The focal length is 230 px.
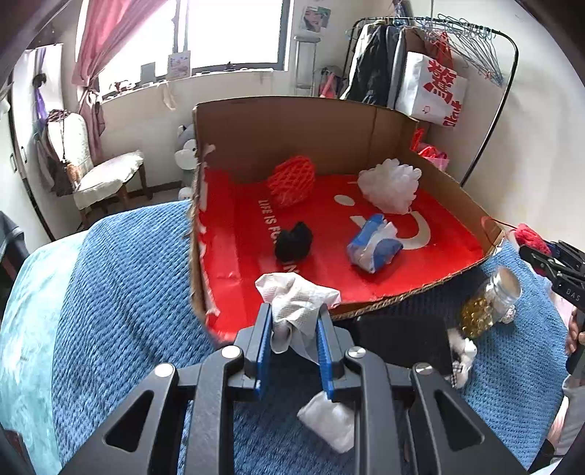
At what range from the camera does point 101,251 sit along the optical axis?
21.1 centimetres

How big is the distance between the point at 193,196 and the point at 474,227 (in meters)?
0.36

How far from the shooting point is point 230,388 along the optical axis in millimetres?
65

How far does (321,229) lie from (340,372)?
8.36 inches

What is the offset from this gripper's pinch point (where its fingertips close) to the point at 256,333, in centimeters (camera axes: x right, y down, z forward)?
(-1.6, -0.1, -3.9)

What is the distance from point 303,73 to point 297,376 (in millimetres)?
1803

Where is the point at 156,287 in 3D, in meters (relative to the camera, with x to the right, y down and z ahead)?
(-0.135, 0.033, 0.192)

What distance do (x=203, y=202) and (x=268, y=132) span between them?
148 mm

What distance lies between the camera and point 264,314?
0.11m

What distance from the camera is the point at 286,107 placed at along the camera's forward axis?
268 mm

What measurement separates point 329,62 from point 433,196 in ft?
5.23

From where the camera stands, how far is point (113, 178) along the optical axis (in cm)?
96.7

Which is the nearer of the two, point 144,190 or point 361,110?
point 361,110

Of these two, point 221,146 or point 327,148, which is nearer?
point 221,146

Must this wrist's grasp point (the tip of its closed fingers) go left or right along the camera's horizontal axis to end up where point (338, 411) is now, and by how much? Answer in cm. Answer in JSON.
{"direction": "right", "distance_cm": 3.1}

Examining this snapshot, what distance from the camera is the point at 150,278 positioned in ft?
0.65

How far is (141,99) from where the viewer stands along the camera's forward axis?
1.06m

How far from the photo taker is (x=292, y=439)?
0.12 m

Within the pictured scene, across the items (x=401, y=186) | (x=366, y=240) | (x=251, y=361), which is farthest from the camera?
(x=401, y=186)

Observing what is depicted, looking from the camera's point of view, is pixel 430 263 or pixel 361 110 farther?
pixel 361 110

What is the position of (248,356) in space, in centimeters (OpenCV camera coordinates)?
(-1.7, 3.9, 7.7)

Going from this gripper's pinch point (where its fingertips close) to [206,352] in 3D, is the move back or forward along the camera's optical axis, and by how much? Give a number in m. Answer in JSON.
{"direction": "forward", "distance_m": 0.025}

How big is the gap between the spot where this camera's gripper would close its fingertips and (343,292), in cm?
8.9

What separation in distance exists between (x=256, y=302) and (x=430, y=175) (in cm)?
34.0

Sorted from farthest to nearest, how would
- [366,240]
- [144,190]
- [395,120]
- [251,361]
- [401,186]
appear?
[144,190], [395,120], [401,186], [366,240], [251,361]

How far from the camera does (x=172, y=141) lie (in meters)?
1.38

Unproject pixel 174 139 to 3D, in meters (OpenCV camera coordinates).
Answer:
(-0.901, -0.867, 1.377)
